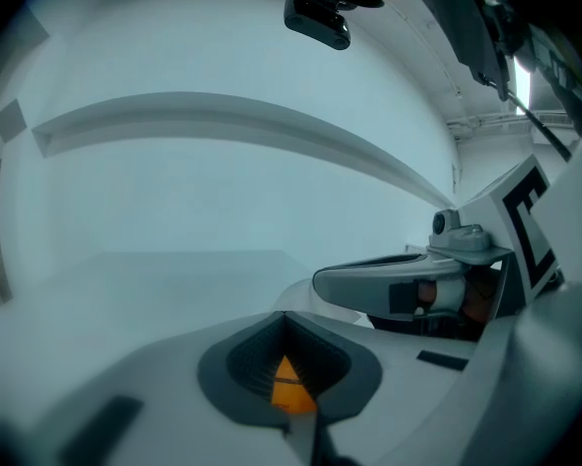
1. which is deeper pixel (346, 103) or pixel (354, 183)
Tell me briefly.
It's pixel (354, 183).
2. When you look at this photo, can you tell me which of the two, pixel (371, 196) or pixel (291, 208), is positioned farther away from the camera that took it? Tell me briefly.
I think pixel (371, 196).
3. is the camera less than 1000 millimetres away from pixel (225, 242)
Yes.
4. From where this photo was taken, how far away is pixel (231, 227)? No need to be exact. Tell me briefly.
734 millimetres or so.
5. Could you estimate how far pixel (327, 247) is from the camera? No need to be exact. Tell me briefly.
Close to 1043 millimetres.
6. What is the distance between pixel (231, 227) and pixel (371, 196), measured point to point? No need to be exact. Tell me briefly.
Roughly 1121 millimetres.
